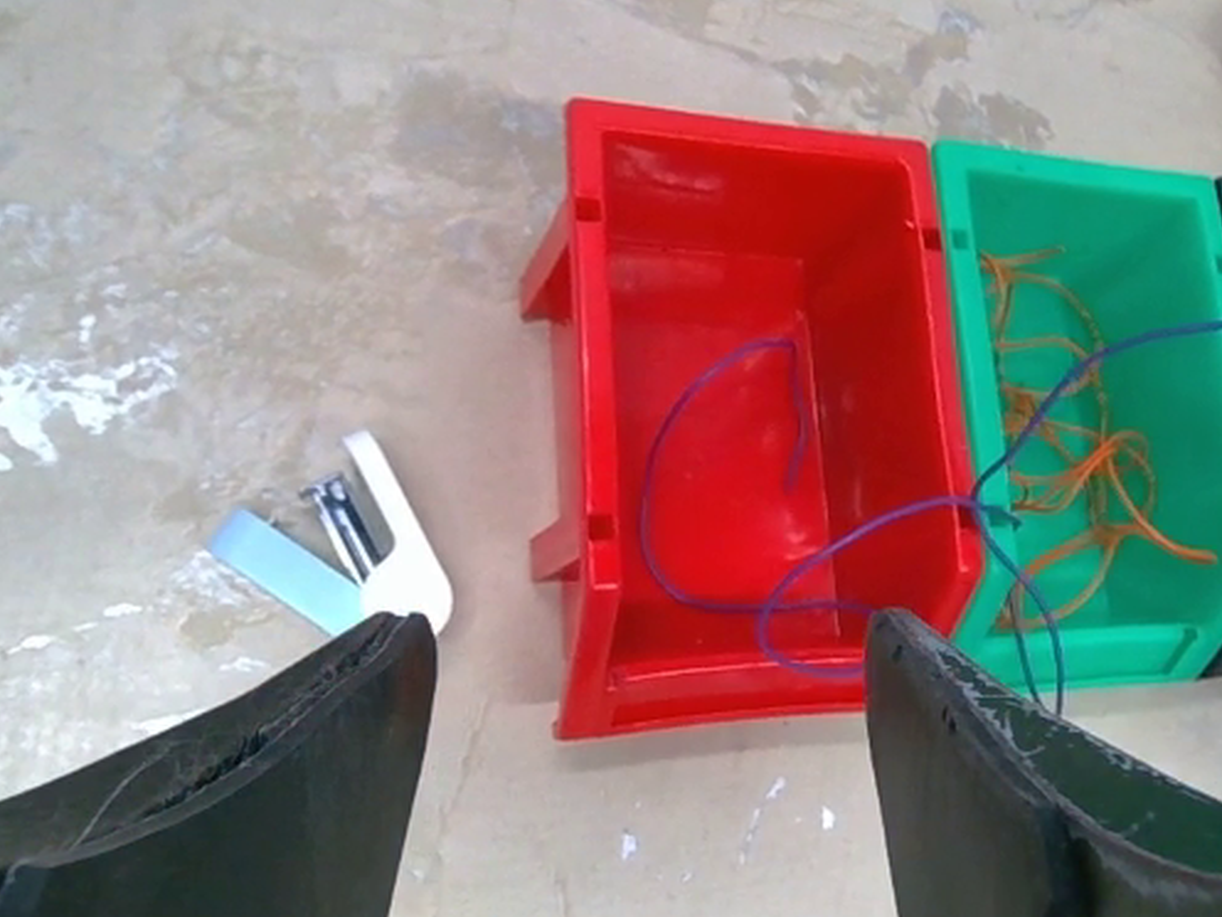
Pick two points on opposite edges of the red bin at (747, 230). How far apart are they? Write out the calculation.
Actual size ≈ 18.1 cm
Edge pixels: (708, 117), (773, 712)
Size in pixels = √((773 - 708)² + (712 - 117)²) = 599 px
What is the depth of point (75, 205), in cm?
32.2
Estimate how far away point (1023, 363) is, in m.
0.426
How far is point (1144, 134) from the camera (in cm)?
48.9
